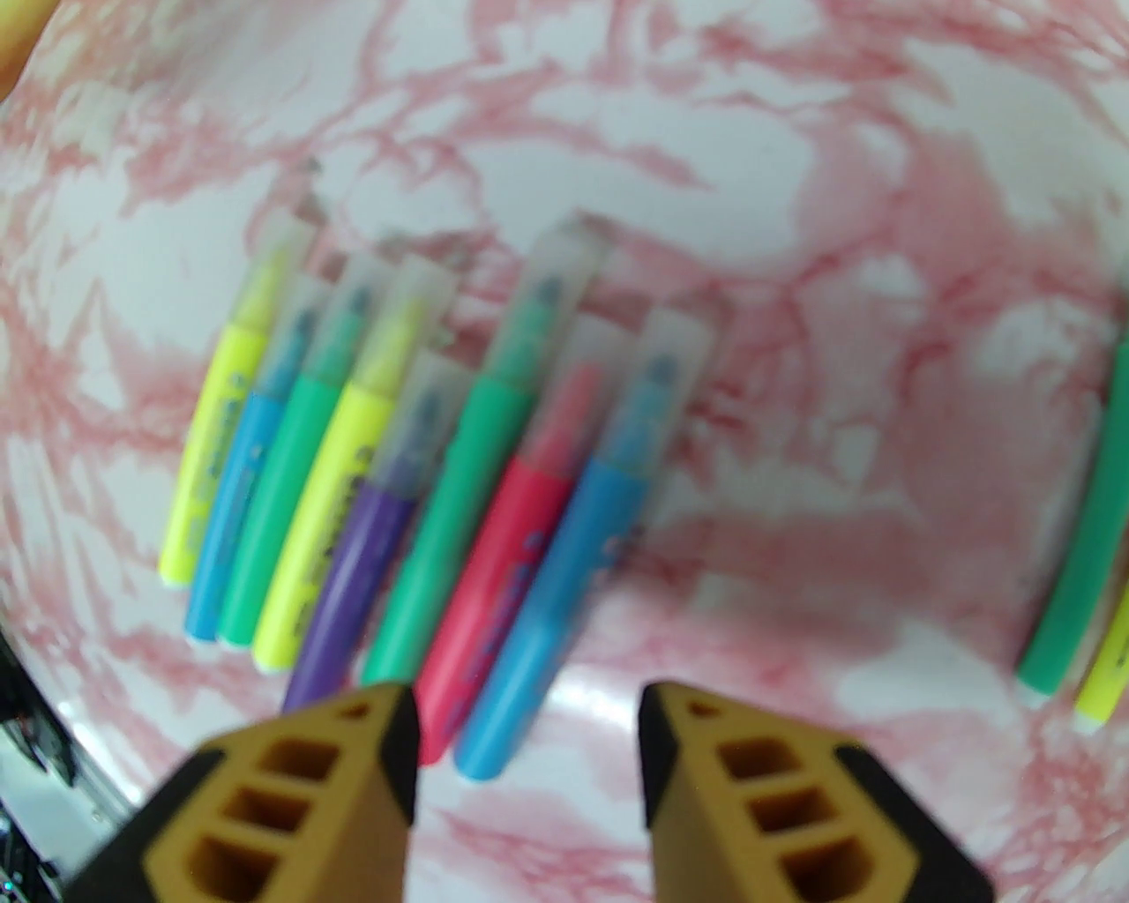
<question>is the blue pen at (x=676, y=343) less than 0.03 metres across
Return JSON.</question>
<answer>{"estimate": true}</answer>
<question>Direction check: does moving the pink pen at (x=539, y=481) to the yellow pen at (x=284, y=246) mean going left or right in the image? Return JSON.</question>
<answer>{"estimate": "left"}</answer>
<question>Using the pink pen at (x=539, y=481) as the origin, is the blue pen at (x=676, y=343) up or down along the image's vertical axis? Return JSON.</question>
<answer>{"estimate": "up"}</answer>
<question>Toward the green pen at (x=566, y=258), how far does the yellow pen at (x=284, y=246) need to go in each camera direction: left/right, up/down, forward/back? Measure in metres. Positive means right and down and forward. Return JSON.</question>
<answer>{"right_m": 0.081, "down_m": 0.013, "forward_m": -0.020}</answer>
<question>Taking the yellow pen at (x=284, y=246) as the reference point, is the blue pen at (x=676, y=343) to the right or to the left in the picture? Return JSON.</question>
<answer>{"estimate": "right"}</answer>
